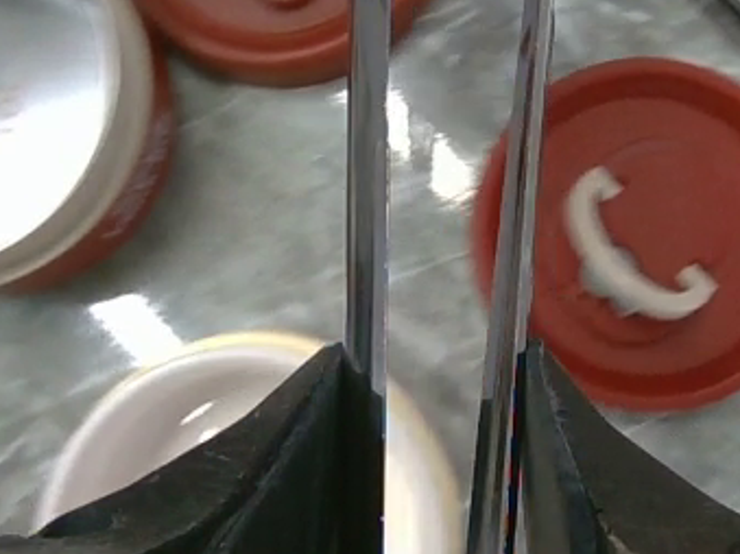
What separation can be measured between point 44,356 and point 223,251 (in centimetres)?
6.9

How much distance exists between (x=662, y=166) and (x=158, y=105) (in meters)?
0.16

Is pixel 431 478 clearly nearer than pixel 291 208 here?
Yes

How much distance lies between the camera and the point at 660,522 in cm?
7.3

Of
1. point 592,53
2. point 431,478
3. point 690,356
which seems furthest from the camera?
point 592,53

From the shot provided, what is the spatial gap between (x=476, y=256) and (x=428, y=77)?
0.07 m

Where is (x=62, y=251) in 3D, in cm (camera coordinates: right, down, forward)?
(-8.8, -0.7, 25.9)

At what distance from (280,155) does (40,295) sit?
0.306ft

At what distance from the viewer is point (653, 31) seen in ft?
0.95

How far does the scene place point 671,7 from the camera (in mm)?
289

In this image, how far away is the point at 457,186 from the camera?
0.29 m

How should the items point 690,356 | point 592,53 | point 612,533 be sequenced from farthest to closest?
1. point 592,53
2. point 690,356
3. point 612,533

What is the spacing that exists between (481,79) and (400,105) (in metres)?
0.03

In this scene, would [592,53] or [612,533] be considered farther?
[592,53]

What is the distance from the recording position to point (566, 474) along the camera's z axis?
0.292ft

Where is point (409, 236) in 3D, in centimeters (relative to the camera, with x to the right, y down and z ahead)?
(1.4, -1.4, 29.1)

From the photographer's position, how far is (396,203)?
0.958 ft

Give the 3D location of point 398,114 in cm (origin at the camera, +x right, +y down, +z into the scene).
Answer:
(1.0, -5.6, 29.5)

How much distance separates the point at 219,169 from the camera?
0.30 metres

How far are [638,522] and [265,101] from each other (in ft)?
0.81

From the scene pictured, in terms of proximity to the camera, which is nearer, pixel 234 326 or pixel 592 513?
pixel 592 513

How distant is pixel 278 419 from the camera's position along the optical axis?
0.361 feet

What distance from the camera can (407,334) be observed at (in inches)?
11.35
